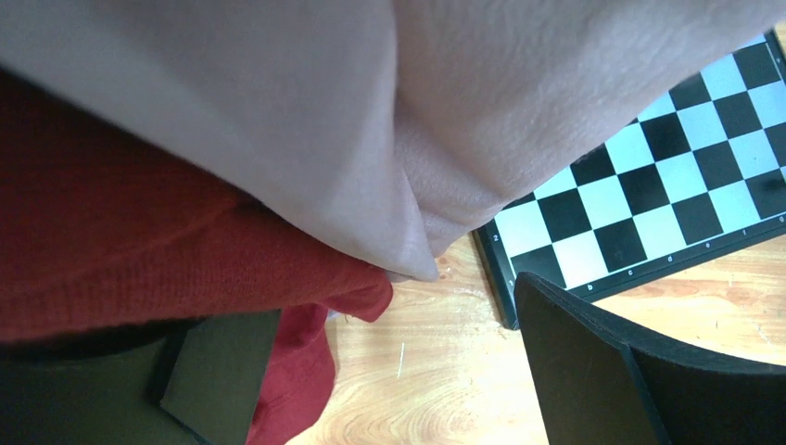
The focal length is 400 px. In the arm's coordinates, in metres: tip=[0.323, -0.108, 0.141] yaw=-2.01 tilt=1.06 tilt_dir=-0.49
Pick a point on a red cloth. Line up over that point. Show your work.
Red cloth: pixel (148, 227)
Spot straight below the gripper: (384, 286)
Gap right in the picture ~ -0.038 m
Gap up in the picture ~ 0.000 m
Picture right, in the arm's axes = (cos(yaw), sin(yaw)) = (cos(-2.01), sin(-2.01)) = (-0.425, -0.905)
Picture up, in the arm's axes = (-sin(yaw), cos(yaw)) = (0.905, -0.425)
Move = gap right * picture right + gap up * picture up = -0.038 * (-0.425, -0.905) + 0.000 * (0.905, -0.425) = (0.016, 0.034) m
New position = tip + move = (0.323, -0.108) + (0.016, 0.034) = (0.339, -0.074) m
Distance to move = sqrt(0.016**2 + 0.034**2) = 0.038 m
Lined up before moving (within 0.02 m)? 0.038 >= 0.02, so no
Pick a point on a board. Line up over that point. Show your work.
Board: pixel (669, 198)
Spot straight below the gripper: (384, 286)
Gap right in the picture ~ 0.203 m
Gap up in the picture ~ 0.066 m
Picture right, in the arm's axes = (cos(yaw), sin(yaw)) = (cos(-2.01), sin(-2.01)) = (-0.425, -0.905)
Picture up, in the arm's axes = (-sin(yaw), cos(yaw)) = (0.905, -0.425)
Move = gap right * picture right + gap up * picture up = 0.203 * (-0.425, -0.905) + 0.066 * (0.905, -0.425) = (-0.027, -0.212) m
New position = tip + move = (0.323, -0.108) + (-0.027, -0.212) = (0.296, -0.320) m
Distance to move = sqrt((-0.027)**2 + (-0.212)**2) = 0.214 m
Lined up before moving (within 0.02 m)? 0.214 >= 0.02, so no
